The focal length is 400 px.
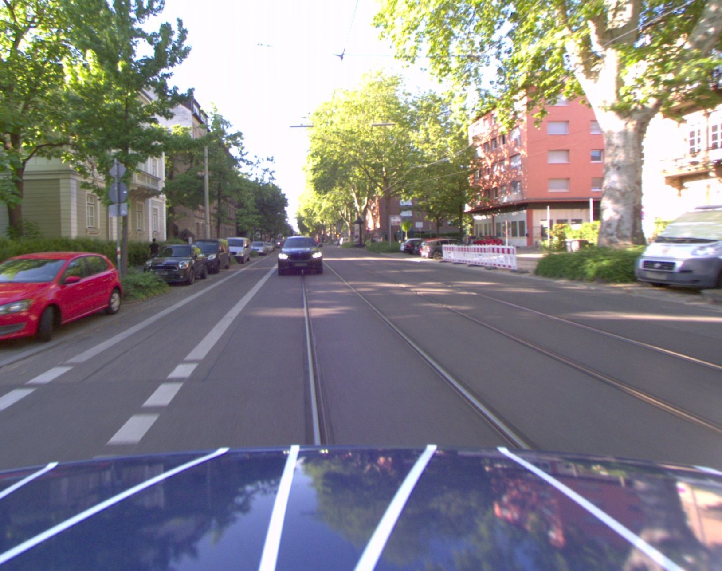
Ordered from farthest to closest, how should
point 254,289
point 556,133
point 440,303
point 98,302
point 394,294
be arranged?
point 556,133 > point 254,289 > point 394,294 > point 440,303 > point 98,302

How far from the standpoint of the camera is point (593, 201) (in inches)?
1366

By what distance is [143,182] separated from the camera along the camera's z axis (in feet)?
73.8

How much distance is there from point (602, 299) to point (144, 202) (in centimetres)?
2548

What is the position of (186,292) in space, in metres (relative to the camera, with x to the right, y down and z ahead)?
(-6.13, 0.26, 13.29)

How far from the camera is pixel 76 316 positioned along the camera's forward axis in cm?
692

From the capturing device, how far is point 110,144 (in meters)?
10.1

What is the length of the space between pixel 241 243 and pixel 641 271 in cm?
2623

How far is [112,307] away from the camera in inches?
325

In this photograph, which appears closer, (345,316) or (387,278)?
(345,316)

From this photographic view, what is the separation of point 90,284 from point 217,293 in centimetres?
542

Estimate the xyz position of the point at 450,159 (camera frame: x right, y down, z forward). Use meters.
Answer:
(7.97, -11.92, 38.77)

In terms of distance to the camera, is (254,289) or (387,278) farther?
(387,278)

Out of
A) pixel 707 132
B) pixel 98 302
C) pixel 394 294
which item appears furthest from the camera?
pixel 707 132

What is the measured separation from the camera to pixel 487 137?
49457mm

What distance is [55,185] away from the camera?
16.6m

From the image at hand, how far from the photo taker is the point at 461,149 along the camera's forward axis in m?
39.0

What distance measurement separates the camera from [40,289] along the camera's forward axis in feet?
20.2

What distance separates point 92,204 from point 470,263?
67.5 feet

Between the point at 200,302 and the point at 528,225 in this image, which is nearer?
the point at 200,302

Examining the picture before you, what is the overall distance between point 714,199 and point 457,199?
24007 millimetres

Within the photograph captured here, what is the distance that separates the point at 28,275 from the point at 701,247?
49.4 ft

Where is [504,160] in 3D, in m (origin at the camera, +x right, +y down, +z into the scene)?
(15.14, -13.91, 46.43)
